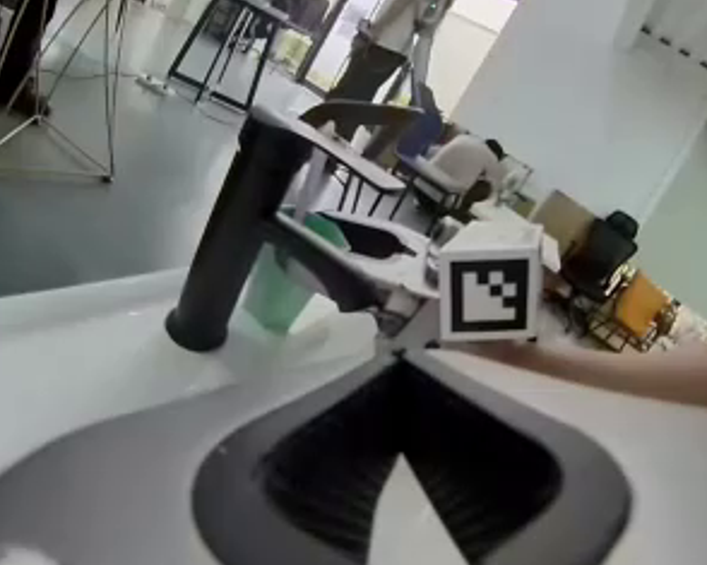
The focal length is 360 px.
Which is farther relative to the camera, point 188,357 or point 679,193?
point 679,193

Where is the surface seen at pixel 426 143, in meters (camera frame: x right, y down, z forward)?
(0.407, -0.767, 1.885)

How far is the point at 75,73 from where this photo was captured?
4.801 ft

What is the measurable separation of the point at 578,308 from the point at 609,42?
2844 mm

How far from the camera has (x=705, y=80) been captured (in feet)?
7.477

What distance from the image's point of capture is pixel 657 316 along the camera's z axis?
9.314ft

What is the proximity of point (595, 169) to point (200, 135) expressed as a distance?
11.782ft

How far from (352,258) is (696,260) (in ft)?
14.522

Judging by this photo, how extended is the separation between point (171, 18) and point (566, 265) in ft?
20.869

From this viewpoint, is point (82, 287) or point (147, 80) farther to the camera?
point (147, 80)

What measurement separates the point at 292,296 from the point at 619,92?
4115mm

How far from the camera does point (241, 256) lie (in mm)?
239

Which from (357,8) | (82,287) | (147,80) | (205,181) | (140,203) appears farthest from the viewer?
(357,8)

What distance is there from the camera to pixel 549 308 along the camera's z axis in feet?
10.809

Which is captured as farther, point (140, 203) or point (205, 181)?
point (205, 181)

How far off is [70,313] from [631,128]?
4.233m

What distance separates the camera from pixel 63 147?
1053mm

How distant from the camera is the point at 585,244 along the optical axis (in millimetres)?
3253

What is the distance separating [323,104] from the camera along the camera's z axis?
110.0 centimetres

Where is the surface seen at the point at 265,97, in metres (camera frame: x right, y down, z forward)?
(-0.810, -1.588, 2.887)

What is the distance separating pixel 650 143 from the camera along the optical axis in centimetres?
278.3

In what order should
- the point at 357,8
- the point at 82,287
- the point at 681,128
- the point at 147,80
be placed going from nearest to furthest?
the point at 82,287
the point at 147,80
the point at 681,128
the point at 357,8

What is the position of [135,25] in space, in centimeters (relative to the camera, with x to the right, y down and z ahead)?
(-232.8, -245.2, 283.8)
